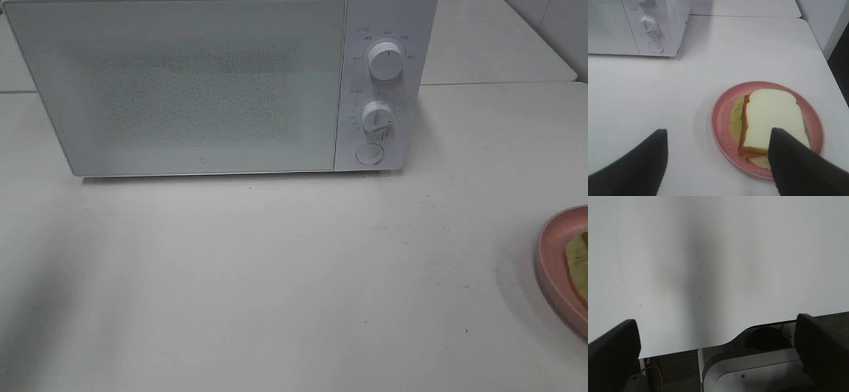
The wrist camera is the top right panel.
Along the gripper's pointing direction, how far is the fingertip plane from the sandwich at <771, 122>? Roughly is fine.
Estimated 0.21 m.
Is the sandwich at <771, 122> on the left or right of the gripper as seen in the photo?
Right!
